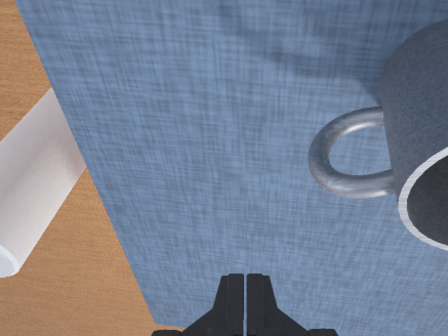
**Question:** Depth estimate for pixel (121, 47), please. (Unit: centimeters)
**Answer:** Roughly 20.7 cm.

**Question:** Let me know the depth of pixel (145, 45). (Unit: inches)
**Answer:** 8.0 in.

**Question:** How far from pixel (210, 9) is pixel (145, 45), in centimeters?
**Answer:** That's roughly 4.3 cm.

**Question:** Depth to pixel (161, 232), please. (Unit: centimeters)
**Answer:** Roughly 33.2 cm from the viewpoint.

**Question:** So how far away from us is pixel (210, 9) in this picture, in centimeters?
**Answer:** 18.1 cm from the camera.

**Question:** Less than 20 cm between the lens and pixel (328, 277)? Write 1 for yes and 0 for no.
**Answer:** 0

